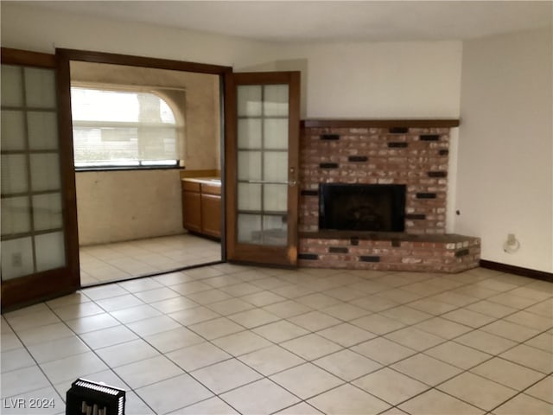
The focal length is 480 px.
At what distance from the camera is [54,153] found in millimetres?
4086

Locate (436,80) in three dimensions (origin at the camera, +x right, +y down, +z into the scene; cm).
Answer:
(175, -138, 525)

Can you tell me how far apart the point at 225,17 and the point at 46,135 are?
184 centimetres

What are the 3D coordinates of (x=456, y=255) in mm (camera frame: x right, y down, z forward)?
(1858, 494, 4965)

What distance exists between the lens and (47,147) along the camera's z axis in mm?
4035

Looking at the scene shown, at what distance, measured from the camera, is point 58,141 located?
409 cm

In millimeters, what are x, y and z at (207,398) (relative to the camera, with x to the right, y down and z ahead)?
(-363, 1006, 2541)

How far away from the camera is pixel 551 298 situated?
4180 mm

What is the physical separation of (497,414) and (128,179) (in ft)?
17.6

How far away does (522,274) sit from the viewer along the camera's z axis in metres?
4.87

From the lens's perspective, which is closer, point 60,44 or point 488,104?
point 60,44

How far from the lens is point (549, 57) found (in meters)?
4.49

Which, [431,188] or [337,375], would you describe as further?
[431,188]

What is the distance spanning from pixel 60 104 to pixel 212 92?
131 inches

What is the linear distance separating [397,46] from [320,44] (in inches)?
32.8

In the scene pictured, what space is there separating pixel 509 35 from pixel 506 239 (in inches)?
80.0

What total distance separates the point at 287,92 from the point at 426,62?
5.23 ft

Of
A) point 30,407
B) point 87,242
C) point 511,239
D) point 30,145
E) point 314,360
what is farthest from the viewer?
point 87,242

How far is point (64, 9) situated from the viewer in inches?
157

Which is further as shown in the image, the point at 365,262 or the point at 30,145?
the point at 365,262

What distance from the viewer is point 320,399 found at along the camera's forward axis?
8.29ft

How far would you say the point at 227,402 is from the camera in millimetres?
2498

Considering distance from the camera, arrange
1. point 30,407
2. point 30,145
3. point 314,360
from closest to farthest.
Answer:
point 30,407
point 314,360
point 30,145
